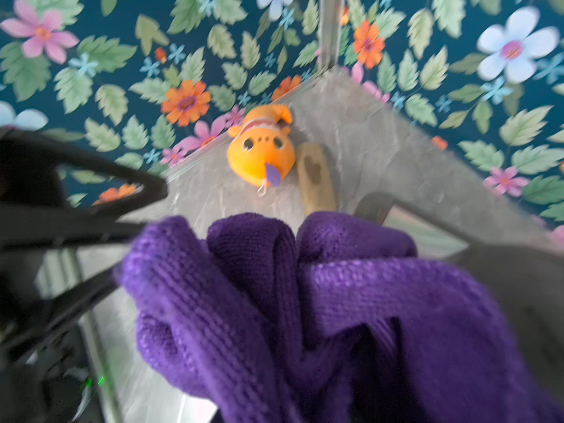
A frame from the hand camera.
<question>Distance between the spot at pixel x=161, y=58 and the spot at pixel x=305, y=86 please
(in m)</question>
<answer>0.346</answer>
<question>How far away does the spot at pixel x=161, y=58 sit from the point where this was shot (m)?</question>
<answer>0.399</answer>
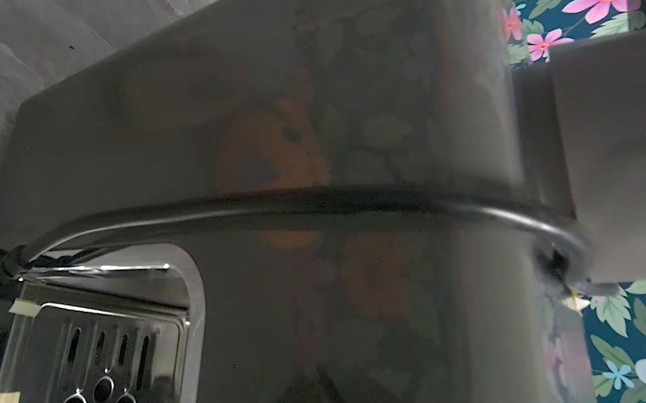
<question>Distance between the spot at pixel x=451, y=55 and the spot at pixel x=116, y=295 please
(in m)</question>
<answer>0.241</answer>
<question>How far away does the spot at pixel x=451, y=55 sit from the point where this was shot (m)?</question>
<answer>0.109</answer>
